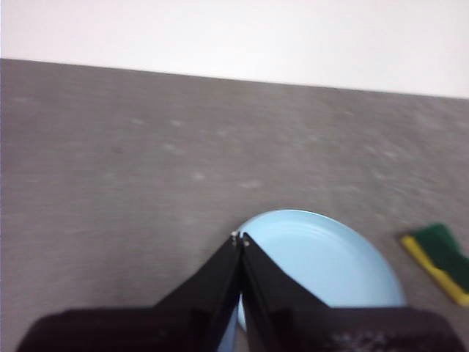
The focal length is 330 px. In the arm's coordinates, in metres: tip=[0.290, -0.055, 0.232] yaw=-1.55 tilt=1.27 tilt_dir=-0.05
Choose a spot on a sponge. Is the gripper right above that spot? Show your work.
Sponge: at (432, 245)
Where the gripper would land: below the picture
Offset right in the picture ≈ 0.300 m
Offset up in the picture ≈ 0.205 m
Picture right, in the arm's axes = (cos(yaw), sin(yaw)) = (cos(-1.55), sin(-1.55)) = (0.021, -1.000)
Picture up, in the arm's axes = (-sin(yaw), cos(yaw)) = (1.000, 0.021)
Move = offset right × picture right + offset up × picture up = 0.300 × (0.021, -1.000) + 0.205 × (1.000, 0.021) = (0.211, -0.296) m
Target = tip + move = (0.290, -0.055) + (0.211, -0.296) = (0.501, -0.351) m
Length of the move = √(0.211² + (-0.296)²) = 0.364 m
Lined up (within 0.02 m)? 0.364 ≥ 0.02, so no
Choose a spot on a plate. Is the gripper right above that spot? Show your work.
Plate: at (325, 256)
Where the gripper would land: below the picture
Offset right in the picture ≈ 0.152 m
Offset up in the picture ≈ 0.180 m
Picture right, in the arm's axes = (cos(yaw), sin(yaw)) = (cos(-1.55), sin(-1.55)) = (0.021, -1.000)
Picture up, in the arm's axes = (-sin(yaw), cos(yaw)) = (1.000, 0.021)
Move = offset right × picture right + offset up × picture up = 0.152 × (0.021, -1.000) + 0.180 × (1.000, 0.021) = (0.183, -0.148) m
Target = tip + move = (0.290, -0.055) + (0.183, -0.148) = (0.473, -0.203) m
Length of the move = √(0.183² + (-0.148)²) = 0.235 m
Lined up (within 0.02 m)? 0.235 ≥ 0.02, so no
